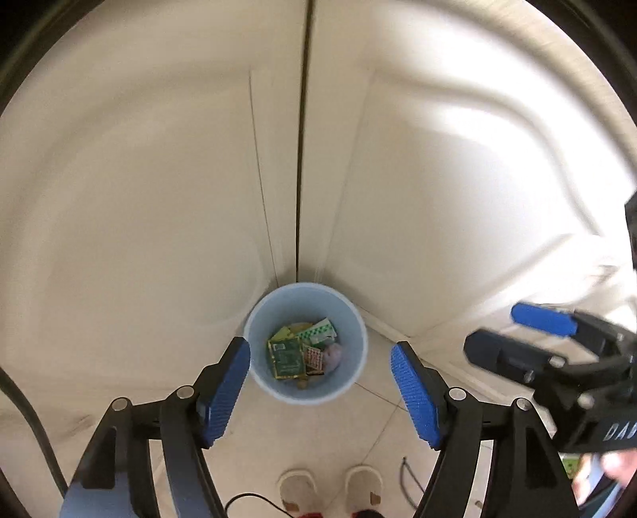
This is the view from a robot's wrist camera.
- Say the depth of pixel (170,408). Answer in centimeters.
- 6 centimeters
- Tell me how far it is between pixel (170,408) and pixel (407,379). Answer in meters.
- 0.09 meters
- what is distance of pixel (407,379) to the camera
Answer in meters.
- 0.09 meters
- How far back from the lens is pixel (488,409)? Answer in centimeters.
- 6 centimeters
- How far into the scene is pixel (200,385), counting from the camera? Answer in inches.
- 3 inches
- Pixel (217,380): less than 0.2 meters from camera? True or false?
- True
